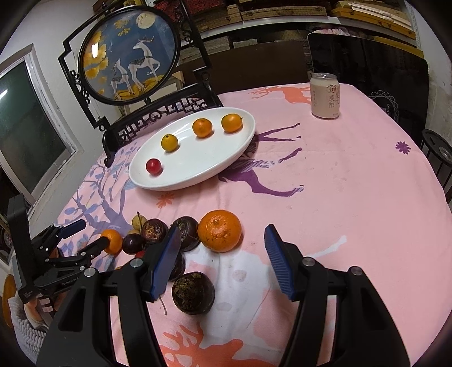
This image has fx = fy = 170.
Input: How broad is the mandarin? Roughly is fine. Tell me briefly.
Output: 5 centimetres wide.
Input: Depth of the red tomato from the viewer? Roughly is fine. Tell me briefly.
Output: Its depth is about 29 centimetres.
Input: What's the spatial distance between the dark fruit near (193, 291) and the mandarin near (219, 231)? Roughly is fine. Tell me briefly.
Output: Around 6 centimetres.
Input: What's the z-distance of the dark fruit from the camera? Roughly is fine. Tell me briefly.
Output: Looks like 13 centimetres.
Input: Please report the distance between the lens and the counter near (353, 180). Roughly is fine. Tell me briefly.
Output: Depth: 18 centimetres.
